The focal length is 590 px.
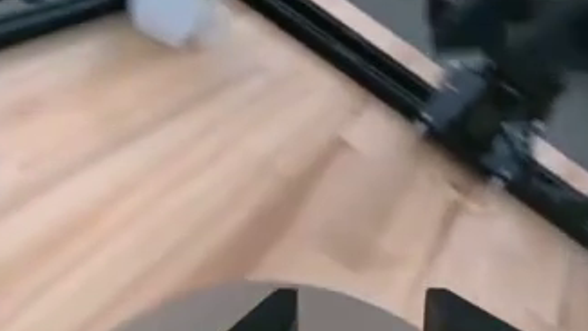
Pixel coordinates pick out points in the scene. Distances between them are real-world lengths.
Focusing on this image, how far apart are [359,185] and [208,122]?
0.15 metres

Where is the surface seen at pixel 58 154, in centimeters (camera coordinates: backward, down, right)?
(-43.2, -0.7, -17.1)

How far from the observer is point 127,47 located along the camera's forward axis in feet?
1.84

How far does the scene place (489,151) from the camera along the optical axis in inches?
26.10

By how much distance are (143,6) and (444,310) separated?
1.744 feet

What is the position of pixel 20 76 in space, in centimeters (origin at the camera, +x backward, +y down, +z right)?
(-47.5, -6.9, -21.6)

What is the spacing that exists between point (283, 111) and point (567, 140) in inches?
112.66

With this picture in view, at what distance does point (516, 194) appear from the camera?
66.8 cm

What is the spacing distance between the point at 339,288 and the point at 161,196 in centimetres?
15.3

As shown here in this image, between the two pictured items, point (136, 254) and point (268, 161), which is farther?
point (268, 161)

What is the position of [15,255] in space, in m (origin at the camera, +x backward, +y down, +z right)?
(-0.359, 0.056, -0.171)

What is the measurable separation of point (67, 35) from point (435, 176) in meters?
0.39

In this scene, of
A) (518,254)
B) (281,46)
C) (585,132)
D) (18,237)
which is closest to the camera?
(18,237)

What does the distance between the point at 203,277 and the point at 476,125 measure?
38.9cm

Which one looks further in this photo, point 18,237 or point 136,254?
point 136,254

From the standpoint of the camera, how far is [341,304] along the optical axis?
439mm

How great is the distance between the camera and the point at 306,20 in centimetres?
73.2

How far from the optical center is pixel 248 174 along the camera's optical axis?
1.656 ft

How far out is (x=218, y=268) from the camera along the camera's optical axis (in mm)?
417

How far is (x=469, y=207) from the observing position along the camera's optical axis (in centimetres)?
61.3

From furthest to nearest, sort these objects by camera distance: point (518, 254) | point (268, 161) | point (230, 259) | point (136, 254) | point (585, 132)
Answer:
point (585, 132) → point (518, 254) → point (268, 161) → point (230, 259) → point (136, 254)

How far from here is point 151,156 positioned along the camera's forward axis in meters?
0.47

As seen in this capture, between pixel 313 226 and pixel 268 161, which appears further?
pixel 268 161
